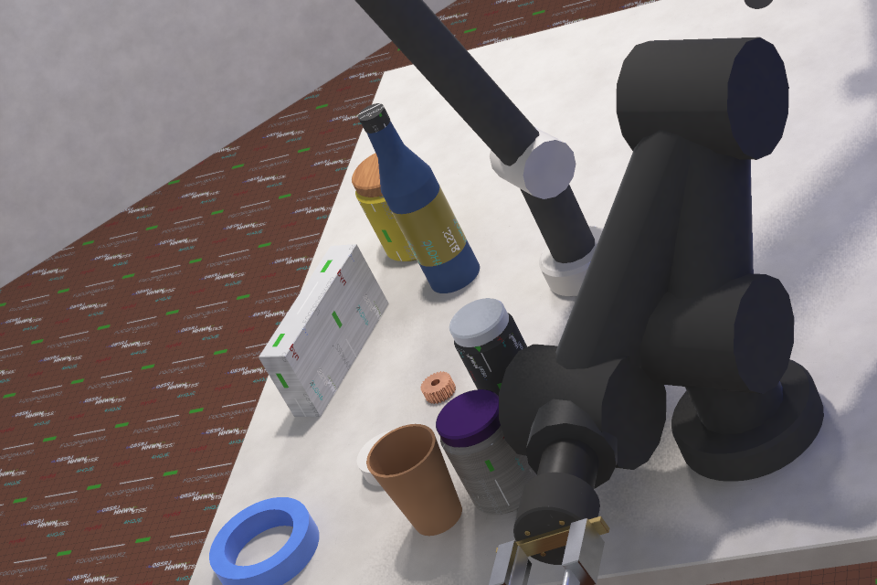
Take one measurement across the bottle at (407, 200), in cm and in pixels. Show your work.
Actual span ≈ 5.9 cm
Edges: (390, 209), (439, 185)
Span in pixels = sqrt((439 - 390)^2 + (209 - 185)^2) = 55 px
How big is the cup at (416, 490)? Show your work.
Actual span ≈ 10.7 cm
Edges: (393, 430), (433, 535)
Span in pixels = sqrt((433 - 393)^2 + (535 - 430)^2) = 112 px
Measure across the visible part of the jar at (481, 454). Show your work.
Actual span ≈ 5.6 cm
Edges: (454, 468), (506, 443)
Span in pixels = sqrt((506 - 454)^2 + (468 - 443)^2) = 58 px
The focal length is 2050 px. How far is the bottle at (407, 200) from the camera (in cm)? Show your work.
Depth = focal length * actual span / span in pixels = 2050 * 5.9 / 55 = 219.9 cm
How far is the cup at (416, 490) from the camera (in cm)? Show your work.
Depth = focal length * actual span / span in pixels = 2050 * 10.7 / 112 = 195.8 cm
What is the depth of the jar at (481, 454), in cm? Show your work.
Depth = focal length * actual span / span in pixels = 2050 * 5.6 / 58 = 197.9 cm
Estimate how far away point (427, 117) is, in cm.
260.5
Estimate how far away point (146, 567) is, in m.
3.549
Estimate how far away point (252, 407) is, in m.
3.797
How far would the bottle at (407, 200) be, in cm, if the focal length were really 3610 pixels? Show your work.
Depth = focal length * actual span / span in pixels = 3610 * 5.9 / 55 = 387.3 cm
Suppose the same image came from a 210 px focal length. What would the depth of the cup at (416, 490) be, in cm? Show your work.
Depth = focal length * actual span / span in pixels = 210 * 10.7 / 112 = 20.1 cm
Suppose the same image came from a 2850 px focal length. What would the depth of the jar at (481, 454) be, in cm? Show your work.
Depth = focal length * actual span / span in pixels = 2850 * 5.6 / 58 = 275.2 cm
